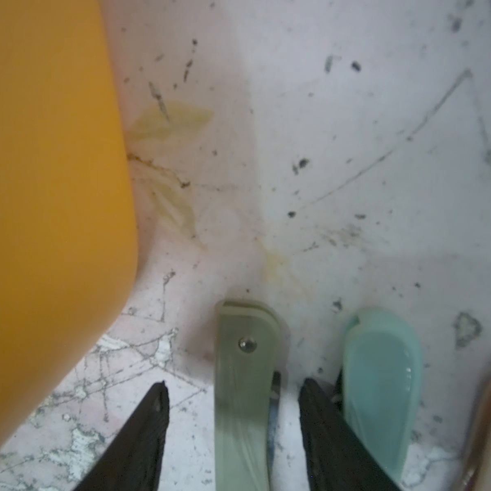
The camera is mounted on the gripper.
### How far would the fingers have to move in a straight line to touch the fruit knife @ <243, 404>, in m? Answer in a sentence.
Measured at the fingertips, my distance to the fruit knife @ <243, 404> is 0.004 m.

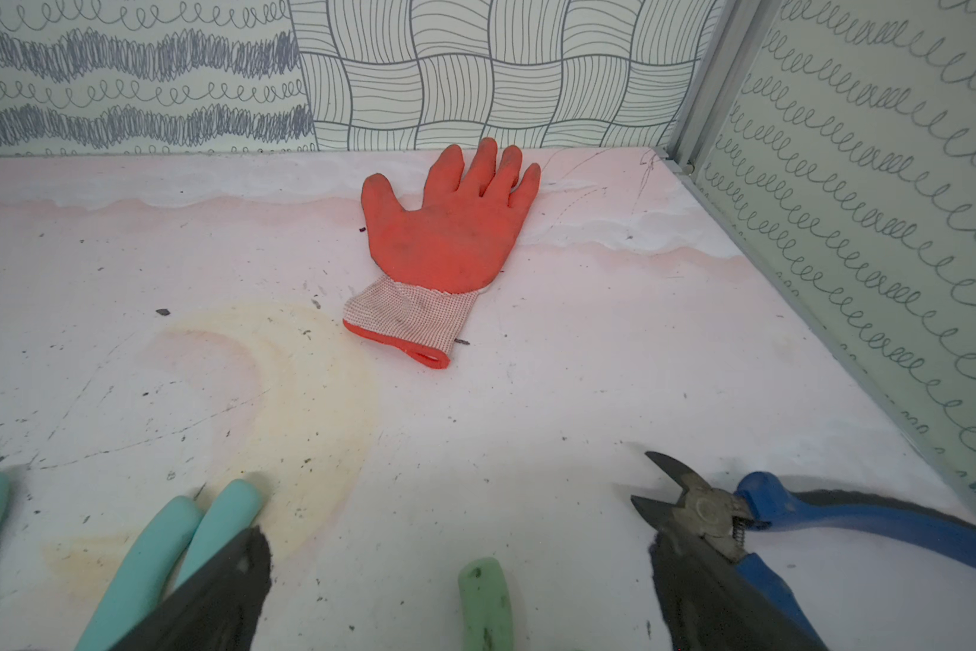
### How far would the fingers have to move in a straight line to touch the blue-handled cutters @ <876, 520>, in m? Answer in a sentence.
Measured at the fingertips, my distance to the blue-handled cutters @ <876, 520> is 0.186 m.

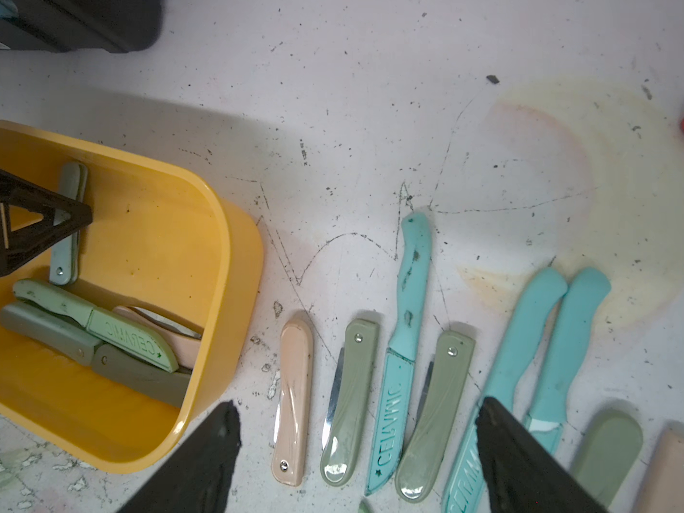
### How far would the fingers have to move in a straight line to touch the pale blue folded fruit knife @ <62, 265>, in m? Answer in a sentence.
Measured at the fingertips, my distance to the pale blue folded fruit knife @ <62, 265> is 0.292 m.

